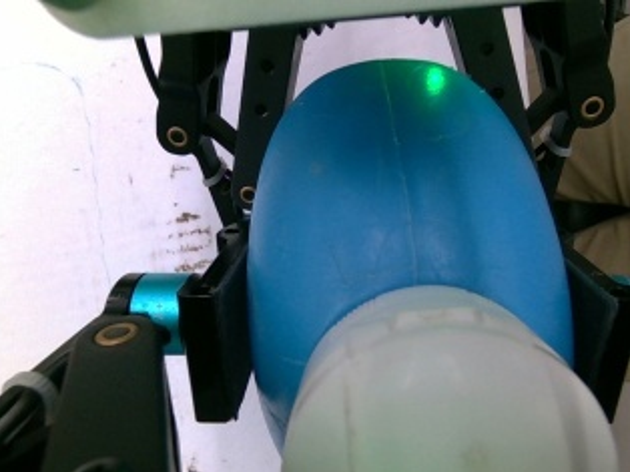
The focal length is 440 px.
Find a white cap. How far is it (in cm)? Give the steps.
Position in the image: (448, 400)
Edges: (303, 383), (580, 383)
Size in the image = 580 - 303 = 277 px
True size: about 3.7 cm
Depth = focal length * true size / size in the image = 440 * 3.7 / 277 = 5.9 cm
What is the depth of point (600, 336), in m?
0.077
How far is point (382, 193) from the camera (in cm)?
8.0
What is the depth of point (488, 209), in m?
0.081
